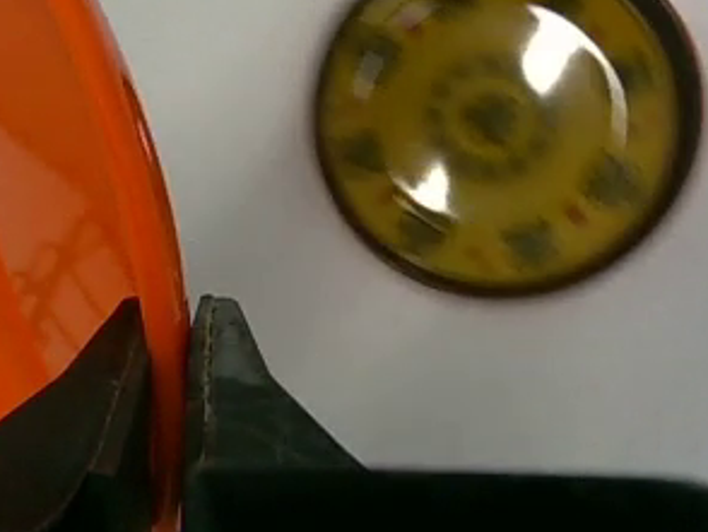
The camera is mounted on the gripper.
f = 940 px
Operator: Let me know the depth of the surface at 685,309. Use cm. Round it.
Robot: Its depth is about 39 cm.
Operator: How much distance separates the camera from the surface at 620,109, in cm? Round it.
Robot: I'd estimate 39 cm.
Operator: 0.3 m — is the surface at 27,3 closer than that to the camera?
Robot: Yep
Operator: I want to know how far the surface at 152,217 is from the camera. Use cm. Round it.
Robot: About 12 cm.
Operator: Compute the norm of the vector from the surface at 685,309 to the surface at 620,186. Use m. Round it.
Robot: Looks like 0.05 m.
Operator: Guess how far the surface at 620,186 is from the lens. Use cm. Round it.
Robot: About 39 cm from the camera.
